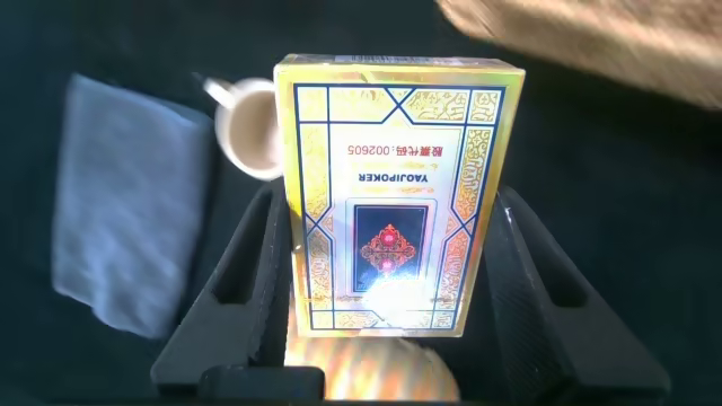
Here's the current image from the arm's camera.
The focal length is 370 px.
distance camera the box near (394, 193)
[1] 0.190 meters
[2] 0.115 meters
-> [2] 0.115 meters
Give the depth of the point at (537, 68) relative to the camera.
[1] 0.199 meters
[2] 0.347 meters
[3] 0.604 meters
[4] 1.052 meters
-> [1] 0.199 meters
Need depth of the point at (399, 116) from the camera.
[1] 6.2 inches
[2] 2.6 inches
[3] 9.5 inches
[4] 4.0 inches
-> [4] 4.0 inches
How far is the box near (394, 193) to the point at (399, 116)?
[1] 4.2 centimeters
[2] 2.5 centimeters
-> [2] 2.5 centimeters
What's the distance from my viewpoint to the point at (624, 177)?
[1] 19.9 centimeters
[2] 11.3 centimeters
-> [1] 19.9 centimeters
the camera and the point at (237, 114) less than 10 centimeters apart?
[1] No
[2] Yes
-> [1] No
